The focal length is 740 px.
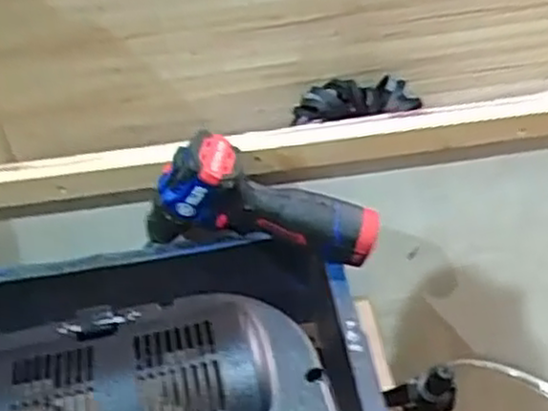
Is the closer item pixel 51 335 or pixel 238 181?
pixel 51 335

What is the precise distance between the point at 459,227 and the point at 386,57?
2.028 ft

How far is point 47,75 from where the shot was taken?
4.295ft

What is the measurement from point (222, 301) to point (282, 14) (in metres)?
0.921

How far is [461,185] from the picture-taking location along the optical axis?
31.91 inches

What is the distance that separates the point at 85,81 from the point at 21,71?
11.2 centimetres

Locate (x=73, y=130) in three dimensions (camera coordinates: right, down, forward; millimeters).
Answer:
(-379, -142, 1386)

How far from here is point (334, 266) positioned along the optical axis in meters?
0.705

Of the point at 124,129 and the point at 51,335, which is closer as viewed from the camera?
the point at 51,335

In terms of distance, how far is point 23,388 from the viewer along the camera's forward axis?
0.414m

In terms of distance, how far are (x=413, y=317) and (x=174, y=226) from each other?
14.55 inches

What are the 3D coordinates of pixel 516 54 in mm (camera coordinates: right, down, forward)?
(466, -289, 1439)

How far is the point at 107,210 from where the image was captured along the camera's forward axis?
29.71 inches

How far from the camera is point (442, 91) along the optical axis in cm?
146.2

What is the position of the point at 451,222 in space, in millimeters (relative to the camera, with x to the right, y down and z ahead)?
(201, 19, 846)

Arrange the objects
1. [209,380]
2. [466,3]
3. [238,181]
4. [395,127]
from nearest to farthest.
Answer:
1. [209,380]
2. [238,181]
3. [395,127]
4. [466,3]

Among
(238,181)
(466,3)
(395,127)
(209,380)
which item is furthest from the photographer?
(466,3)

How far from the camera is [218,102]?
140.6 centimetres

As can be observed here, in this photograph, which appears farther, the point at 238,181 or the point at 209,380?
the point at 238,181

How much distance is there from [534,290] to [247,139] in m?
0.467

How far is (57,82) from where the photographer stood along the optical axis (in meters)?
1.324

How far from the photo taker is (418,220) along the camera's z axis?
2.754 ft

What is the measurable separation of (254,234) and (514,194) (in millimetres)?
309
